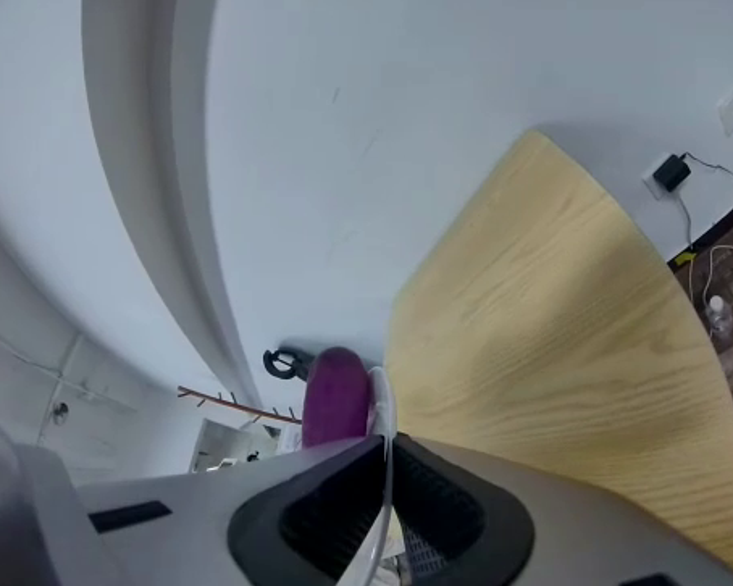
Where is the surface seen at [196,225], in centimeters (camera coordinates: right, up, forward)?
(-54.1, 22.2, 69.3)

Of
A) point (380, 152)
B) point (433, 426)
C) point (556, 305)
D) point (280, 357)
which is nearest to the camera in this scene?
point (556, 305)

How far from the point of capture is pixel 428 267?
1.808ft

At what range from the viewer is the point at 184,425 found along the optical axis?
261.7 centimetres

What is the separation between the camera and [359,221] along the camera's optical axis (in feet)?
1.959

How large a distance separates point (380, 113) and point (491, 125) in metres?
0.203

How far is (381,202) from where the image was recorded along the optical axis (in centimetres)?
54.4

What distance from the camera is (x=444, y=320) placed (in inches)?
15.56

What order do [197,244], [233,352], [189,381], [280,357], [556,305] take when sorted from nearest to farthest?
1. [556,305]
2. [197,244]
3. [280,357]
4. [233,352]
5. [189,381]

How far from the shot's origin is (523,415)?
18.5 centimetres

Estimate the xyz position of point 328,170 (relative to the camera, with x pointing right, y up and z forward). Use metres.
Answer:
(-0.085, 0.268, 0.509)

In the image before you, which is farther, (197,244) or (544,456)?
(197,244)

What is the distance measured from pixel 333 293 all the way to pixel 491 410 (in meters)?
0.666

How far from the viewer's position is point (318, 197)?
1.853 ft

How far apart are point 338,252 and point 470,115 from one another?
461mm

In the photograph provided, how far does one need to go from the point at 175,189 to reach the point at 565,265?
2.946 feet

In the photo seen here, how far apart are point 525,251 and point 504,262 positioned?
3.7cm

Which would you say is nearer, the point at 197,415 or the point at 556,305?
the point at 556,305

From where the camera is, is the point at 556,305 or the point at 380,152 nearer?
the point at 556,305

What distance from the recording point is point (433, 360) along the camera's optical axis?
381 millimetres

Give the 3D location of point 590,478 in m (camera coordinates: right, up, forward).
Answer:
(0.158, -0.130, 0.103)

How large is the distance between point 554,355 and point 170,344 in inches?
62.85

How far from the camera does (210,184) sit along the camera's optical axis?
0.575m
